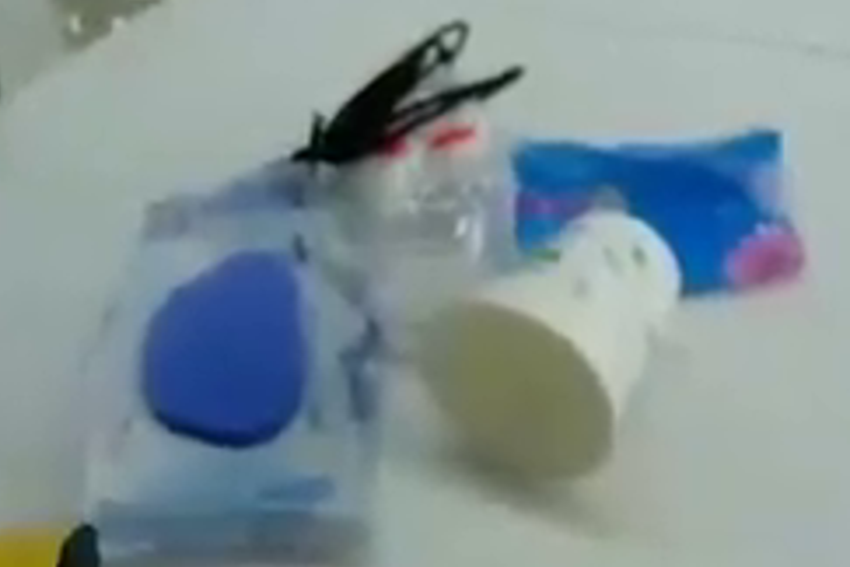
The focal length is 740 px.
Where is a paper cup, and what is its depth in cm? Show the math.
Pixel: (529, 365)
Edges: (518, 273), (618, 425)
Span in the image = √((618 − 518)² + (425 − 273)²) = 182 px
Physical span ≈ 5.4 cm
Depth = focal length × physical span ÷ span in the image = 740 × 5.4 ÷ 182 = 22.0 cm
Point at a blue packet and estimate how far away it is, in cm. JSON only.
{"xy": [236, 358], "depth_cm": 28.5}
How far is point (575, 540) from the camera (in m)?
0.220
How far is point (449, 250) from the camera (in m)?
0.292
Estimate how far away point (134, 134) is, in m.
0.475
